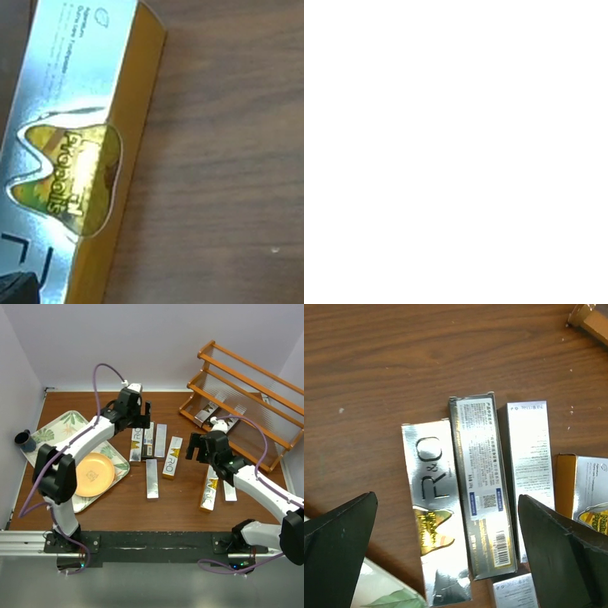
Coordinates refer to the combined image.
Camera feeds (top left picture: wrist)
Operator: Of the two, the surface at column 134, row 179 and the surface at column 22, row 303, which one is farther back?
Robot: the surface at column 134, row 179
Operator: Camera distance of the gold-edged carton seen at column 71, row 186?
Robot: 9.7 inches
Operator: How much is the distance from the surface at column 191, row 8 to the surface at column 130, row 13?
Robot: 1.8 inches
